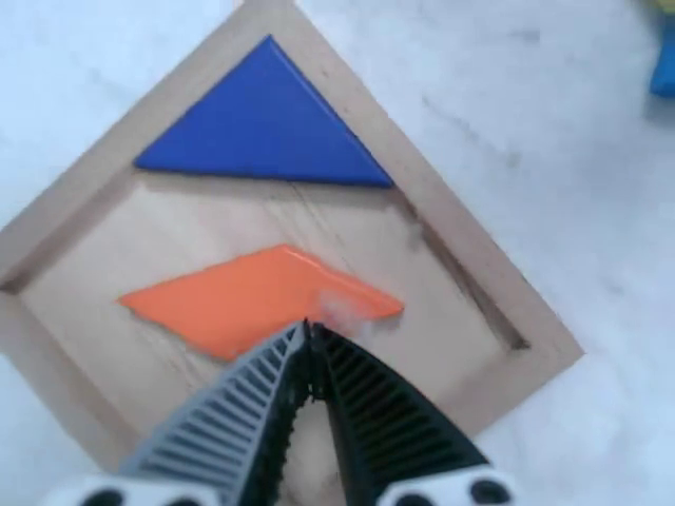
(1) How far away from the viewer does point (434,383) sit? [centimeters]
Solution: Close to 12.6 centimeters.
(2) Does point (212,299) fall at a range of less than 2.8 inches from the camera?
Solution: no
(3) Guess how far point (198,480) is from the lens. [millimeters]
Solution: Its depth is about 80 millimeters.
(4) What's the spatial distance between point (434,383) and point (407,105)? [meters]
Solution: It comes to 0.073 meters.
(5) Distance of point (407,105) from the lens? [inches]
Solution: I'd estimate 4.8 inches.
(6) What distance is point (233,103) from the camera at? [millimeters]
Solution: 118 millimeters from the camera.
